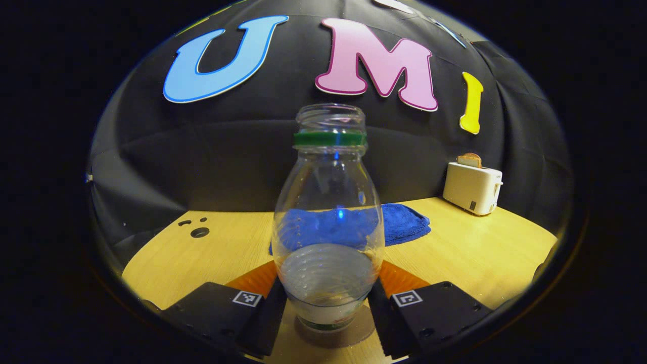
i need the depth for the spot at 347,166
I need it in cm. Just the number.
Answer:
7.3
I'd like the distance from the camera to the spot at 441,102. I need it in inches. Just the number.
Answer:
12.9
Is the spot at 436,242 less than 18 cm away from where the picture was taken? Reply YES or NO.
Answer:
NO
